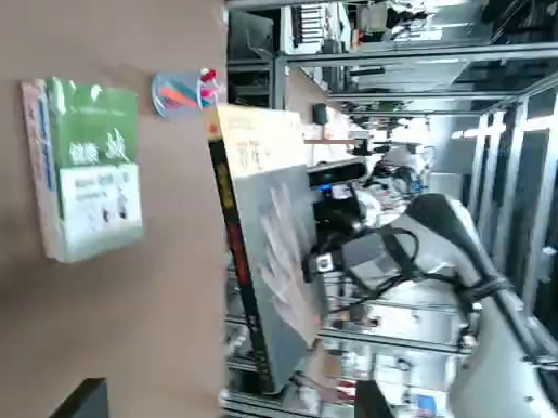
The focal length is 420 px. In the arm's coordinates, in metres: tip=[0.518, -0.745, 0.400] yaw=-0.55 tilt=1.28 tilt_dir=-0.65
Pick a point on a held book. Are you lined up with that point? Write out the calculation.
Held book: pixel (272, 276)
Spot straight below the gripper: left of the picture
Gap right in the picture ≈ 0.220 m
Gap up in the picture ≈ -0.024 m
Picture right, in the arm's axes = (cos(yaw), sin(yaw)) = (cos(-0.55), sin(-0.55)) = (0.853, -0.523)
Picture up, in the arm's axes = (-sin(yaw), cos(yaw)) = (0.523, 0.853)
Move = gap right × picture right + gap up × picture up = 0.220 × (0.853, -0.523) + (-0.024) × (0.523, 0.853) = (0.175, -0.136) m
New position = tip + move = (0.518, -0.745) + (0.175, -0.136) = (0.693, -0.881) m
Length of the move = √(0.175² + (-0.136)²) = 0.222 m
Lined up (within 0.02 m)? 0.222 ≥ 0.02, so no
